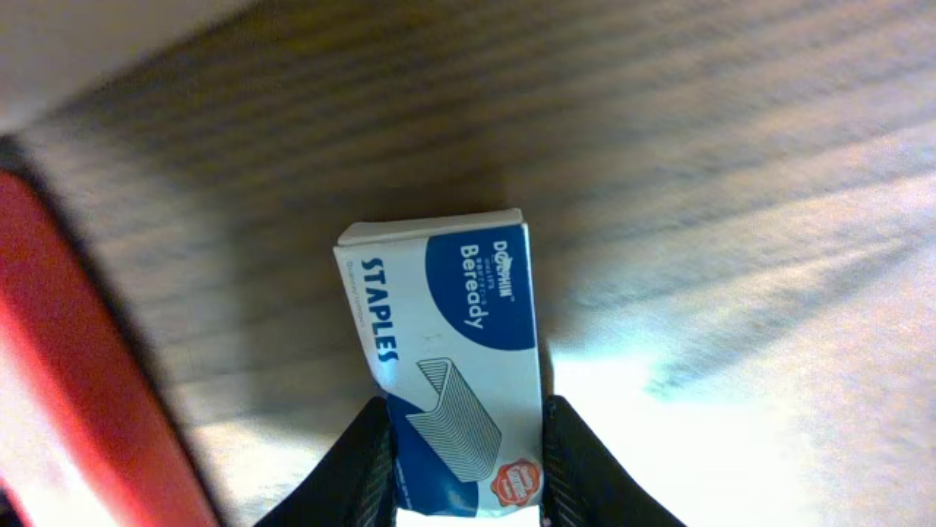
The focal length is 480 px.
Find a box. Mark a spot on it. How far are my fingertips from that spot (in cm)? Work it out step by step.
Where the fingertips would meet: at (462, 436), depth ≈ 9.5 cm
Box: at (436, 278), depth ≈ 7.4 cm
Forward = object depth − fingertip depth = 7.4 − 9.5 = -2.1 cm
Right of the fingertips ≈ -0.4 cm
Down from the fingertips ≈ -3.2 cm
Straight-line distance = √(forward² + right² + down²) = √((-2.1)² + (-0.4)² + (-3.2)²) = 3.8 cm
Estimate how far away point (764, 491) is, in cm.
10.5
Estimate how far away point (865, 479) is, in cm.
10.5
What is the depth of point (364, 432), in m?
0.08
